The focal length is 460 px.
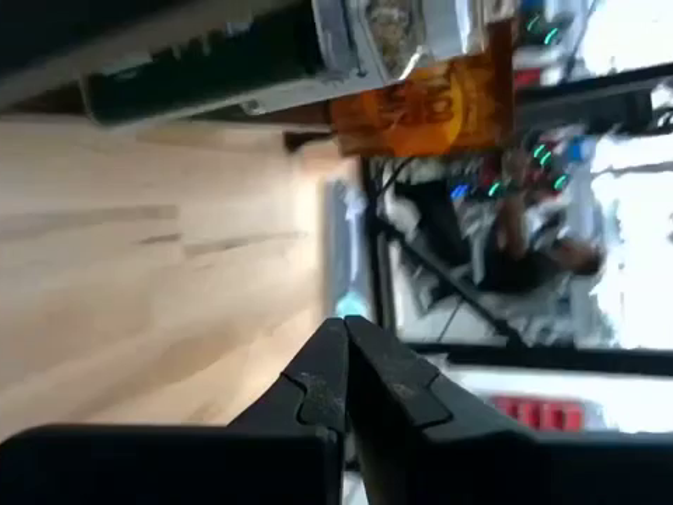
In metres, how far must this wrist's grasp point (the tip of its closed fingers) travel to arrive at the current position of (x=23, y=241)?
0.206

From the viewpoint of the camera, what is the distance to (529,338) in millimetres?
710

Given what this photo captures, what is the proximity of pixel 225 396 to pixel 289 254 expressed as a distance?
0.180m

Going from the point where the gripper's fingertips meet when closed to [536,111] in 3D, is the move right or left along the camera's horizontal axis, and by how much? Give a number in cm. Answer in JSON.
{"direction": "right", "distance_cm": 28.4}

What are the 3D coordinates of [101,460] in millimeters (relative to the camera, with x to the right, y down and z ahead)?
(-18, 16, 33)

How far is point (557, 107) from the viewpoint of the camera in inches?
26.35

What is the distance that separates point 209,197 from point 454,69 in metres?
0.213

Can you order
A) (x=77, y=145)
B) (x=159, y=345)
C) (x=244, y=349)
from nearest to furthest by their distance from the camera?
1. (x=77, y=145)
2. (x=159, y=345)
3. (x=244, y=349)

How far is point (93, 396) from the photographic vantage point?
26.4 centimetres

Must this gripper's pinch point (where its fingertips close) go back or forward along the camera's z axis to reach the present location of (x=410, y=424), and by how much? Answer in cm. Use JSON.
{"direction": "back", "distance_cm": 5.0}

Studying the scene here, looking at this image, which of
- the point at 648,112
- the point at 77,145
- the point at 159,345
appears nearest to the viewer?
the point at 77,145

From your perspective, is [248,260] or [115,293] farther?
[248,260]

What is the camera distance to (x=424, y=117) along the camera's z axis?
0.339 meters

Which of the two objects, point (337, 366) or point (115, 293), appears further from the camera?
point (115, 293)

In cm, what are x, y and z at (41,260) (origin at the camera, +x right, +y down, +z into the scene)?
(-16.3, 0.4, 23.6)

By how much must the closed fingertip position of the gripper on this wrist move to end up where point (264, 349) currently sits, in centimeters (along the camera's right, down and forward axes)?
(-7.3, 7.8, 34.2)

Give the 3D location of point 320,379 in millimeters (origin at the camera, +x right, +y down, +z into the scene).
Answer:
(-3, 20, 71)

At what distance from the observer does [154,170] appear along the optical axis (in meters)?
0.320

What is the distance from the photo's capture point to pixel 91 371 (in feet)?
0.867

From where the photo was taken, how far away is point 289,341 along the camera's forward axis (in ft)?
1.641

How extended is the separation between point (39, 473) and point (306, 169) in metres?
0.540

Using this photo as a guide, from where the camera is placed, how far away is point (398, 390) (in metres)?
0.068

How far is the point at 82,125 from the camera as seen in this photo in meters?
0.265

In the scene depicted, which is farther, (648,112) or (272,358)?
(648,112)

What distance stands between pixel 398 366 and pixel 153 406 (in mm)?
287

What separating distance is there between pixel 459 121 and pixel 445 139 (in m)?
0.016

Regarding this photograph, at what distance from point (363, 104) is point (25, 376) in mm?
281
